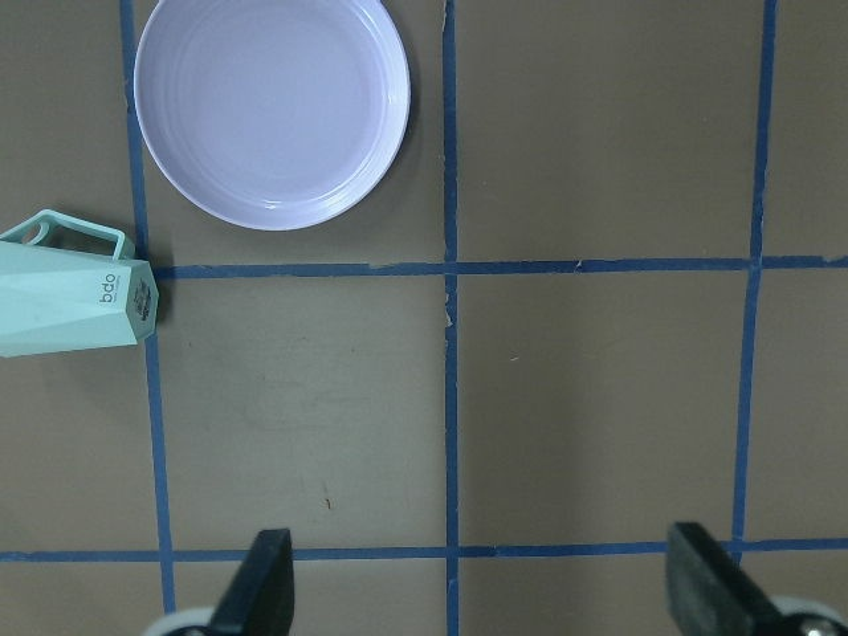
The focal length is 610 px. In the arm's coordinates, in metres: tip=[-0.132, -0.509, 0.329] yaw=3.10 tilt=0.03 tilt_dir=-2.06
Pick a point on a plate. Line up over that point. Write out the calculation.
Plate: pixel (272, 102)
Spot straight below the gripper: (441, 354)
Offset right in the picture: about -0.125 m
Offset up in the picture: about 0.196 m
Picture right, in the arm's axes = (cos(yaw), sin(yaw)) = (cos(3.10), sin(3.10)) = (-0.999, 0.042)
Picture up, in the arm's axes = (-sin(yaw), cos(yaw)) = (-0.042, -0.999)
Move = offset right * picture right + offset up * picture up = -0.125 * (-0.999, 0.042) + 0.196 * (-0.042, -0.999) = (0.117, -0.201) m
Goal = tip + move = (-0.132, -0.509) + (0.117, -0.201) = (-0.015, -0.710) m
Distance to move = sqrt(0.117^2 + (-0.201)^2) = 0.233 m
Lined up before the move (within 0.02 m)? 0.233 >= 0.02, so no
